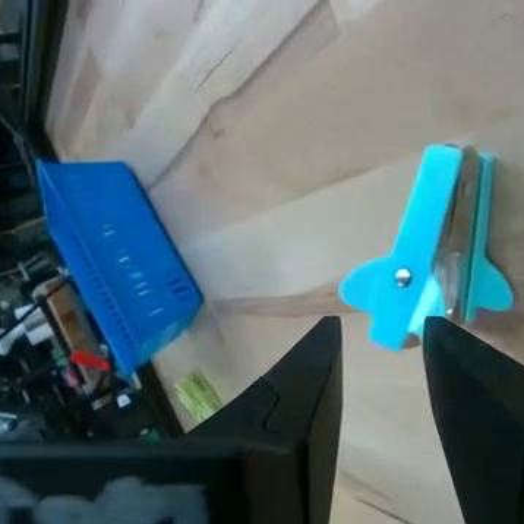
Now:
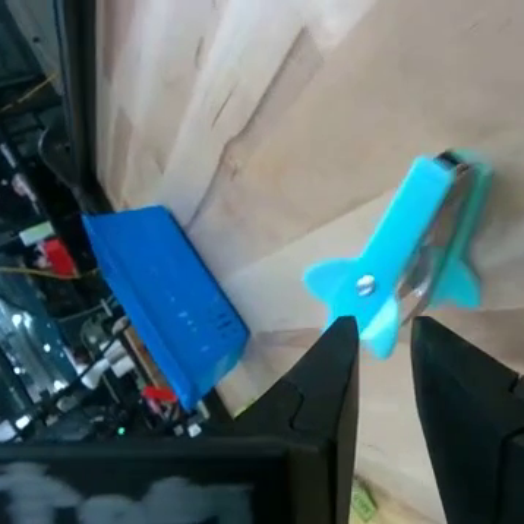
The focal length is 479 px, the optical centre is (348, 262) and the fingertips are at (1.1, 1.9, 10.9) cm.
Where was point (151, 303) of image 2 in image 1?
[104, 260]
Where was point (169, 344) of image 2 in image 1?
[123, 307]
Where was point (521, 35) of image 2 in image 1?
out of view
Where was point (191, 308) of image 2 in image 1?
[144, 269]
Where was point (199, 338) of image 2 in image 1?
[150, 302]
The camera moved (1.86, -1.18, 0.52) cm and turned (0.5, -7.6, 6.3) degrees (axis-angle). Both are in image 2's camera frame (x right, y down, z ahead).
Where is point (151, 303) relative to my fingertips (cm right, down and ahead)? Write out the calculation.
Same point in image 1: (104, 260)
Lens distortion: small
Corrected for the turn = (104, 260) rotated by (-0.5, 7.6, -6.3) degrees = (181, 286)
Parallax in x = 181 - 151 = 30 px
Pixels from centre = 181 - 348 = -167 px
Depth = (focal length * move right - pixels from centre * move ahead) / parallax = (479 * 1.86 - (-167) * 0.52) / 30 = (890.94 - (-86.84)) / 30 = 977.78 / 30 = 32.6 cm
Right of the camera = (x - centre x) * depth / focal length = (151 - 348) * 32.6 / 479 = -13.4 cm
Down from the camera = (y - centre y) * depth / focal length = (303 - 262) * 32.6 / 479 = 2.8 cm
From the fingertips = (right, down, depth) - fingertips = (-13.4, 2.8, 32.6) - (1.1, 1.9, 10.9) = (-14.5, 0.9, 21.7) cm
Would the fingertips close on that exact spot? no
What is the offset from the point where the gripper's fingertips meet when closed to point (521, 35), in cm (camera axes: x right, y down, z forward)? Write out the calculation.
Same point in image 1: out of view, so can't triangulate
Estimated depth ≈ 10.6 cm
Right of the camera = (x - centre x) * depth / focal length = (521 - 348) * 10.6 / 479 = 3.8 cm
Down from the camera = (y - centre y) * depth / focal length = (35 - 262) * 10.6 / 479 = -5.0 cm
From the fingertips = (right, down, depth) - fingertips = (3.8, -5.0, 10.6) - (1.1, 1.9, 10.9) = (2.7, -6.9, -0.3) cm
Would the fingertips close on that exact spot? no
